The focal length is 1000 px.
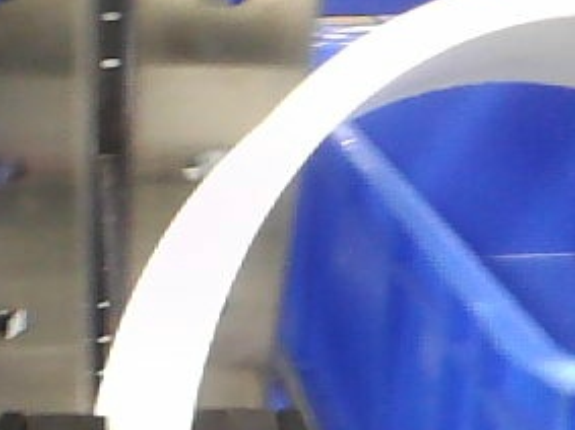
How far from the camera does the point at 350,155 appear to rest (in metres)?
0.467

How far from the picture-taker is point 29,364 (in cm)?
29.1

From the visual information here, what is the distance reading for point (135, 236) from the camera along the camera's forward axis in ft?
0.933

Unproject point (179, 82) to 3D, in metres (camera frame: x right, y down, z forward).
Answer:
(-0.028, -0.035, 0.261)

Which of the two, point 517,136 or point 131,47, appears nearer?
point 131,47

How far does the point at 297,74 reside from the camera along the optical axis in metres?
0.269

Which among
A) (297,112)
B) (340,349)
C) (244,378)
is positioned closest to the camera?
(297,112)

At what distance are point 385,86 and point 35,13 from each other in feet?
0.437

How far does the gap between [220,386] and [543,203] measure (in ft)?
1.494

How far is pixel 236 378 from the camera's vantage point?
32.1cm

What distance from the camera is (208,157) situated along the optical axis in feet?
0.911

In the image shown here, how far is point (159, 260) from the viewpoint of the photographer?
4.85 inches

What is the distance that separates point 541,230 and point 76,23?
542 millimetres

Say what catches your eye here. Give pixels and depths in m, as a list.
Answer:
- white curved PVC pipe (277,155): 0.127 m
- blue bin (460,278): 0.357 m

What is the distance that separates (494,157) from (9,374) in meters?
0.484

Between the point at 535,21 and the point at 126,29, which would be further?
the point at 126,29

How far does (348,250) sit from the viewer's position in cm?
47.9

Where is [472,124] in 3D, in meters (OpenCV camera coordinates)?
(0.121, -0.061, 0.701)
